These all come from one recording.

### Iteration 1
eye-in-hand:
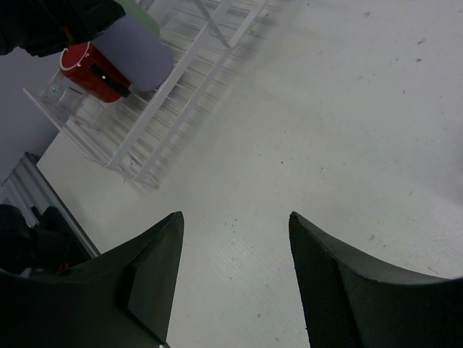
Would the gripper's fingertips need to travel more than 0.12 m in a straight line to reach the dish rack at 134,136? yes
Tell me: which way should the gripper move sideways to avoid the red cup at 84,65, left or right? right
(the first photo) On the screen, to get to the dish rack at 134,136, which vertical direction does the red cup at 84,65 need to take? down

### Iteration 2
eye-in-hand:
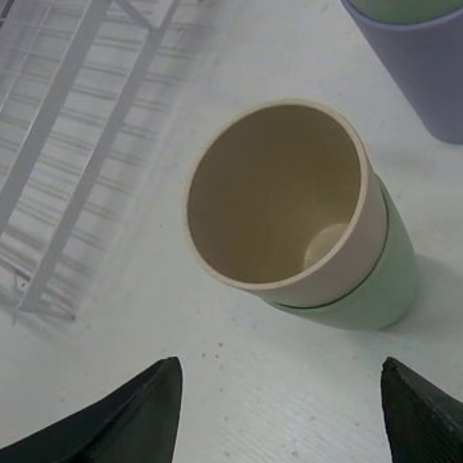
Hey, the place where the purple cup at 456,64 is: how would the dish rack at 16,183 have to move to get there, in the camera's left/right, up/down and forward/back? right: 0.266 m, then up: 0.031 m, then back: 0.117 m
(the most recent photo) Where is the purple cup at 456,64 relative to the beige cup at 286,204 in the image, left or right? right
